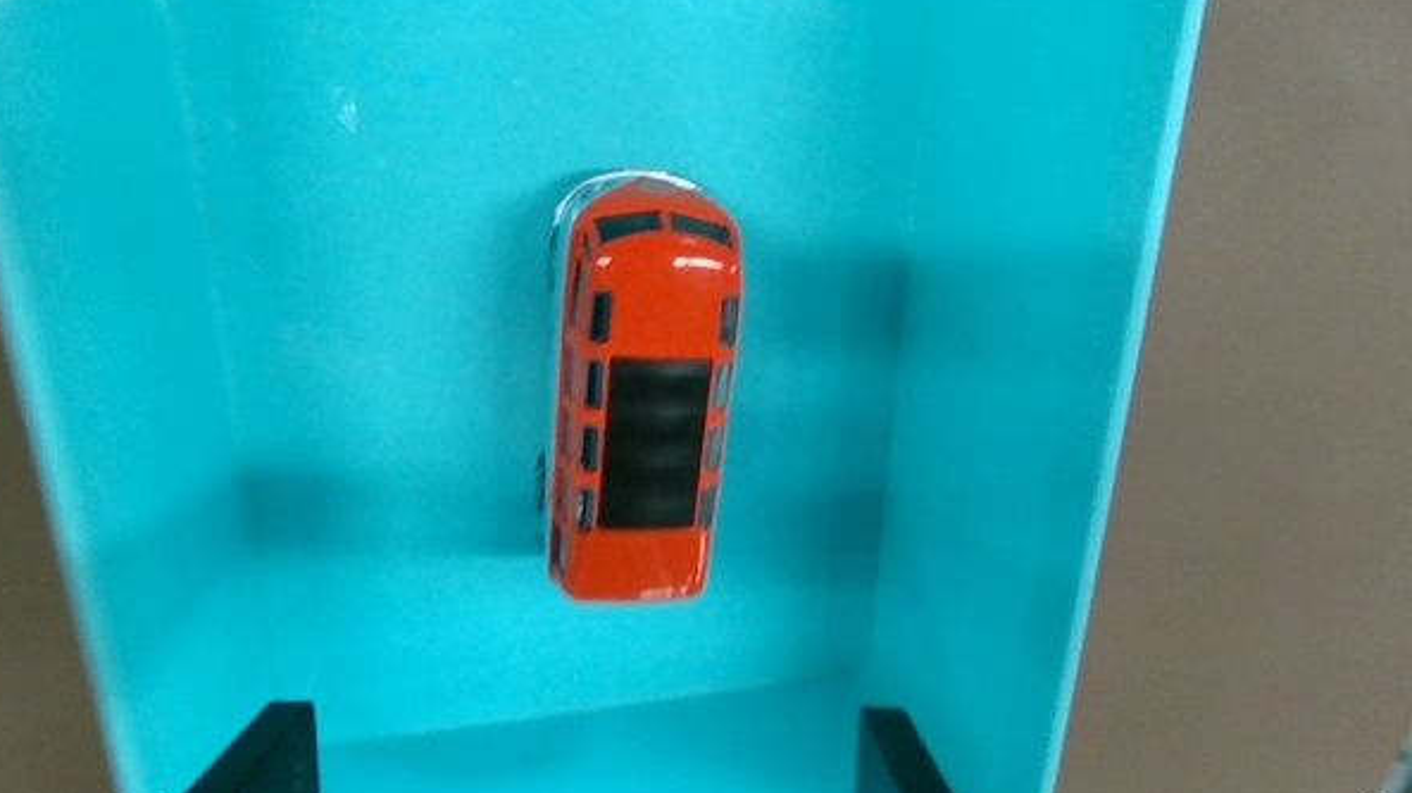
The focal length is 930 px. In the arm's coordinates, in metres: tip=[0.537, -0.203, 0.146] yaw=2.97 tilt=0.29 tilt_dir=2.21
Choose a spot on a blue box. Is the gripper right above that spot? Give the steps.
Blue box: at (282, 72)
Spot straight below the gripper: (519, 439)
Offset right in the picture ≈ -0.058 m
Offset up in the picture ≈ 0.114 m
Picture right, in the arm's axes = (cos(yaw), sin(yaw)) = (cos(2.97), sin(2.97)) = (-0.985, 0.171)
Picture up, in the arm's axes = (-sin(yaw), cos(yaw)) = (-0.171, -0.985)
Move = offset right × picture right + offset up × picture up = -0.058 × (-0.985, 0.171) + 0.114 × (-0.171, -0.985) = (0.038, -0.122) m
New position = tip + move = (0.537, -0.203) + (0.038, -0.122) = (0.575, -0.325) m
Length of the move = √(0.038² + (-0.122)²) = 0.128 m
Lined up (within 0.02 m)? 0.128 ≥ 0.02, so no
